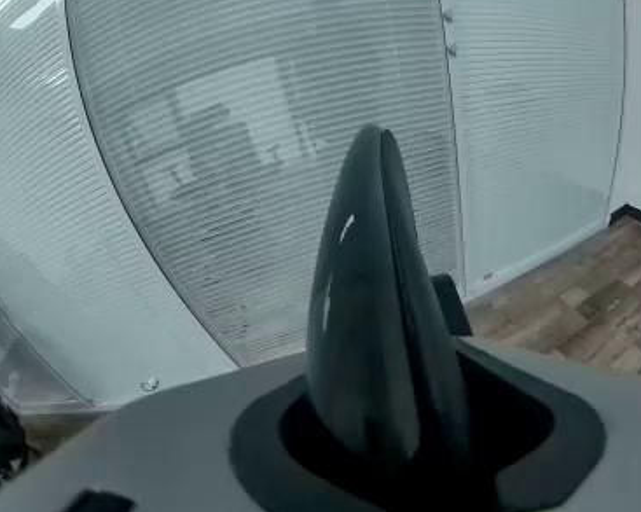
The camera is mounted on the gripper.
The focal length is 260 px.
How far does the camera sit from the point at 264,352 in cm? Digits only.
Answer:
125.1
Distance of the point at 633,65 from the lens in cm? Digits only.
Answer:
47.9
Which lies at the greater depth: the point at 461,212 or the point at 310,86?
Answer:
point at 461,212
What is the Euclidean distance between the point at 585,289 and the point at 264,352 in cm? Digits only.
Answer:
158.4
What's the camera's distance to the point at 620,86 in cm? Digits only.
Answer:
57.1
